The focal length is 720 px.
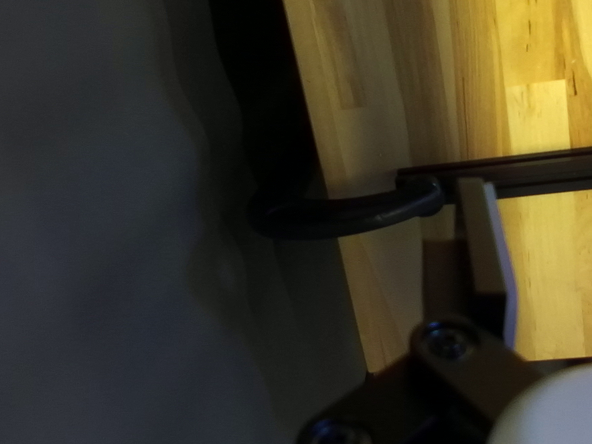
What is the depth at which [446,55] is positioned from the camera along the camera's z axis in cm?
39.7

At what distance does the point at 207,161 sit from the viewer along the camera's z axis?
521mm

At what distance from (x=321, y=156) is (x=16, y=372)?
0.663 feet

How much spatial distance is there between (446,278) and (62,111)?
0.32 m

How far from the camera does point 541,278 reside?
1.454ft

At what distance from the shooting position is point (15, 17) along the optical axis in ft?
1.21

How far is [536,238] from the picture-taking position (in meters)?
0.43

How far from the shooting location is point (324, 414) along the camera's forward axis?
9.6 centimetres

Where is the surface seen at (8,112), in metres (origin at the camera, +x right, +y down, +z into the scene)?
(-0.134, -0.052, 0.359)

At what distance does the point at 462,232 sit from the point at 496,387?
1.45 inches

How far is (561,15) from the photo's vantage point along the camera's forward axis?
373 millimetres

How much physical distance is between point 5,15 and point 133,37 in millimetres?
103

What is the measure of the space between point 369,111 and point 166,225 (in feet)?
0.49

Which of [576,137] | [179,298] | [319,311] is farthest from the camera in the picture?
[319,311]

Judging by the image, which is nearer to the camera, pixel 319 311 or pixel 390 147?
pixel 390 147

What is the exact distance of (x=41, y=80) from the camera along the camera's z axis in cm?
38.0

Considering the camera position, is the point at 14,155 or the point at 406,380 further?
the point at 14,155

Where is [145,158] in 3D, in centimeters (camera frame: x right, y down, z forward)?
(-9.0, -3.9, 45.4)

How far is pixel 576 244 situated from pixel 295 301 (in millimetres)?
269

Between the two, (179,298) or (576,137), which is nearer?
(576,137)

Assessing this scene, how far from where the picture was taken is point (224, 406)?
50.5 centimetres

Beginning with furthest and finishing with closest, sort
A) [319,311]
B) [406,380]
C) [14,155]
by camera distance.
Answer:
[319,311] > [14,155] > [406,380]

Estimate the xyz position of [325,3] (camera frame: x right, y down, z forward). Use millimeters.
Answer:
(17, -124, 400)
